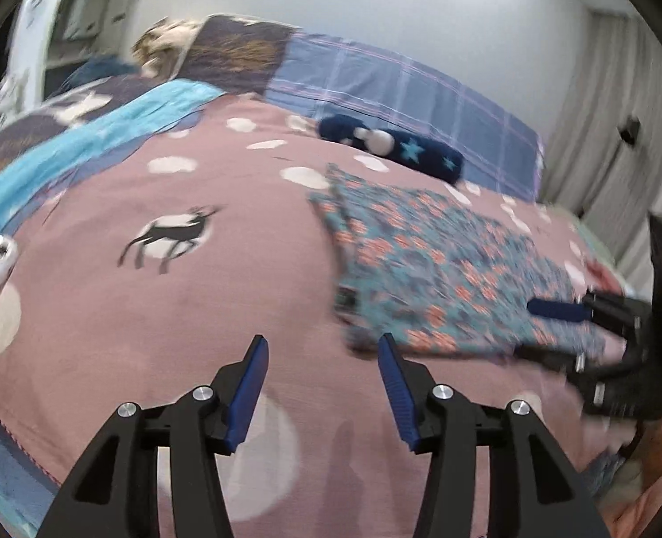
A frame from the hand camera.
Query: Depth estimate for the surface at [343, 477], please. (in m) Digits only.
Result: 0.099
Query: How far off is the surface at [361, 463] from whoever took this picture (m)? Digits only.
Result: 0.106
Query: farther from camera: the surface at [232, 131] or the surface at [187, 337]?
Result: surface at [232, 131]
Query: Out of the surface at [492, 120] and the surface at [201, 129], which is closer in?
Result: surface at [201, 129]
